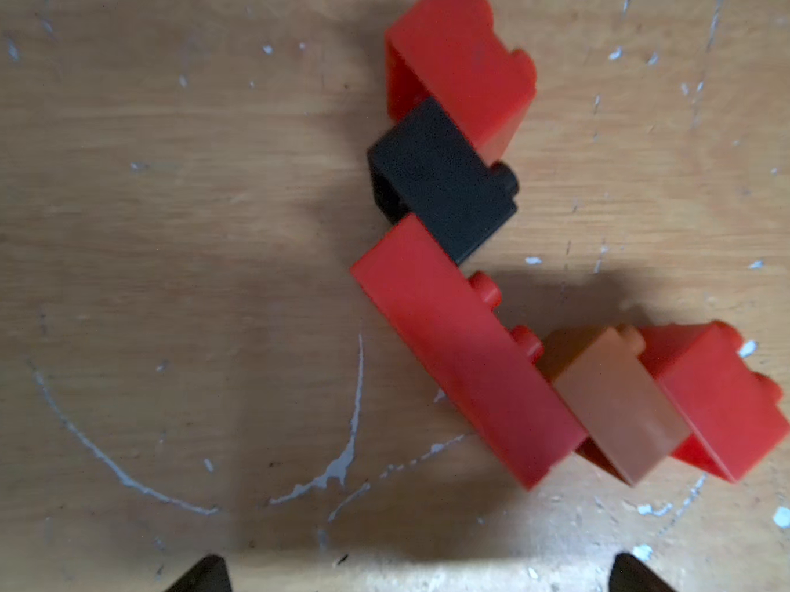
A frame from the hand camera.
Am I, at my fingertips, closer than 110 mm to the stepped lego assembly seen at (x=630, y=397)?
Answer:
Yes
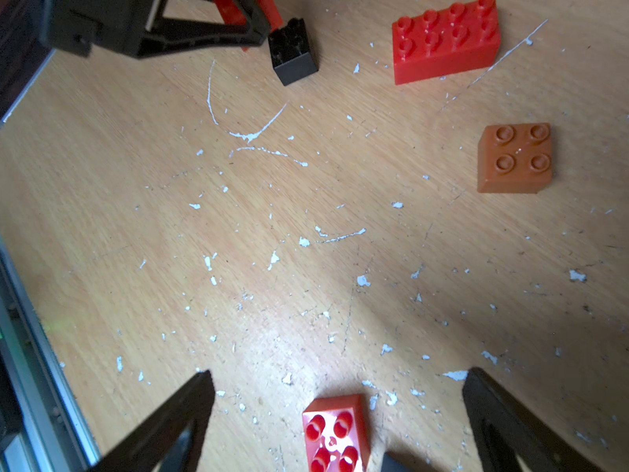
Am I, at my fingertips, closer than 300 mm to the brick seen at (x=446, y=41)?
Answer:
Yes
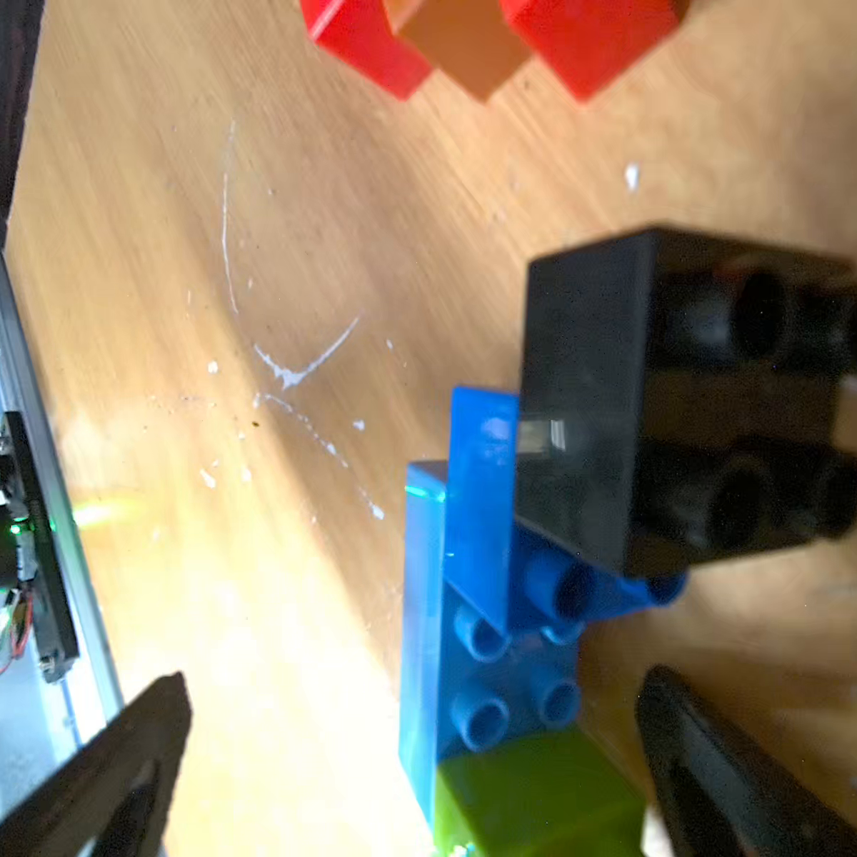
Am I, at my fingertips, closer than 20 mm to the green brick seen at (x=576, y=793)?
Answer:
No
